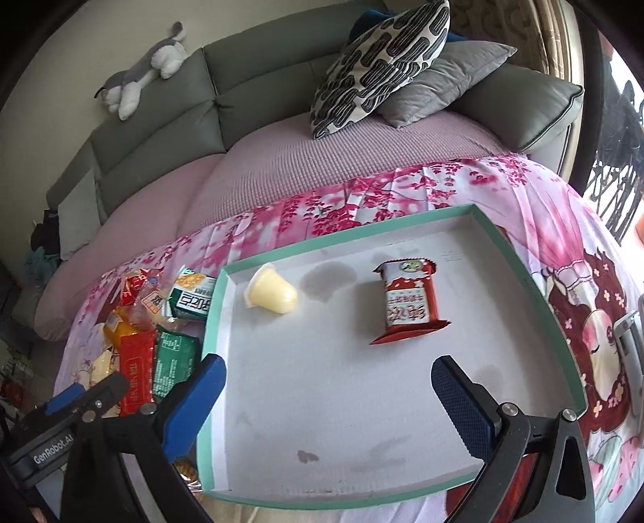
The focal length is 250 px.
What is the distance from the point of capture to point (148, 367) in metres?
0.19

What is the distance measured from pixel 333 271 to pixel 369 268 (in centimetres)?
3.6

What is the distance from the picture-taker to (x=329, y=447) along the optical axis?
0.15 metres

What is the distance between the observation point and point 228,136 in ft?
2.56

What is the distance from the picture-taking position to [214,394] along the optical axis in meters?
0.09

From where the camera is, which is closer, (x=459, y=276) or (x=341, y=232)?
(x=459, y=276)

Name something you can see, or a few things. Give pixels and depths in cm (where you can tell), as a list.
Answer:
- grey sofa (161, 121): 70.6 cm
- plush toy (141, 77)
- pink cover (282, 161): 44.1 cm

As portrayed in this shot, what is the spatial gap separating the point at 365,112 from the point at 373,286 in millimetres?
400

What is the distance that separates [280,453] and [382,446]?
0.08 meters

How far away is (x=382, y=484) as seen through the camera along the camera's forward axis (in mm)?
127

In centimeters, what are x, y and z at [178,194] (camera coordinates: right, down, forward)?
(-43.6, -26.4, 60.1)

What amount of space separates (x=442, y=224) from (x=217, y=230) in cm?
33.3

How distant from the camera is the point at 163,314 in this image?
229 mm

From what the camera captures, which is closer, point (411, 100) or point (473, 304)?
point (473, 304)

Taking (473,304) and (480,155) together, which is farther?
(480,155)

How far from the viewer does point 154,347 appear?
0.21 metres

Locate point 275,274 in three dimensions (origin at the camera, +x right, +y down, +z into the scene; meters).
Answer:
(-0.048, -0.008, 0.226)

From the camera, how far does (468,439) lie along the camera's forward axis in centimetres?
6.6
